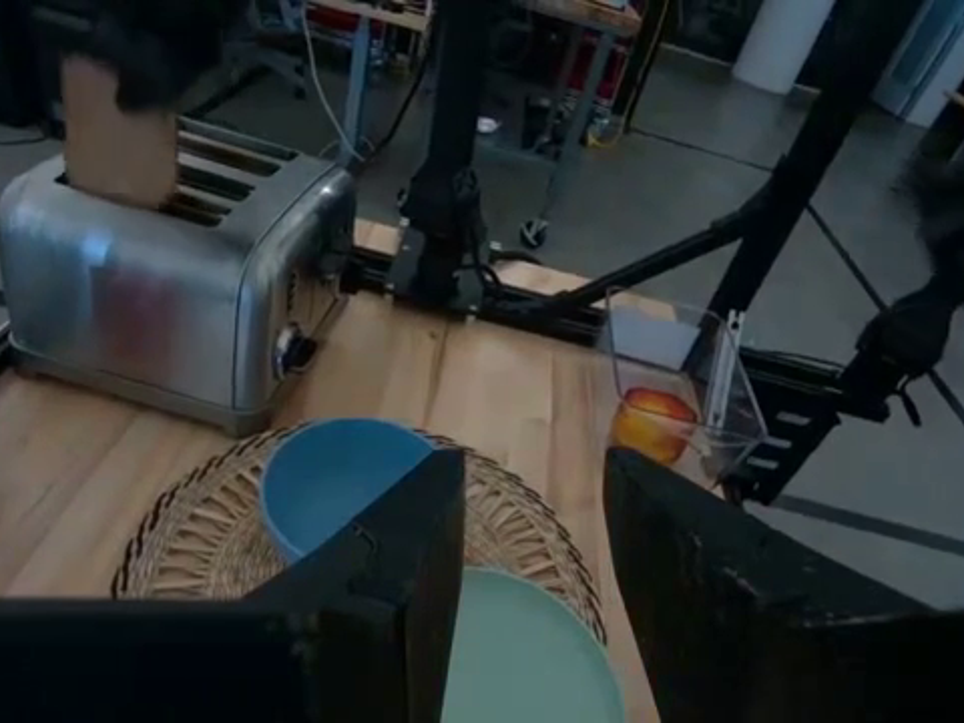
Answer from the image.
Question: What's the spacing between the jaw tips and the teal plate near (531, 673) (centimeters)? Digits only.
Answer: 41.9

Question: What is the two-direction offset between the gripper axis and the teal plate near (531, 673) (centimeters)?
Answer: right: 2.3, down: 31.7

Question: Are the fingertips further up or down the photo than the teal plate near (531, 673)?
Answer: up

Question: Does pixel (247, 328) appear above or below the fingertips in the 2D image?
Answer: above

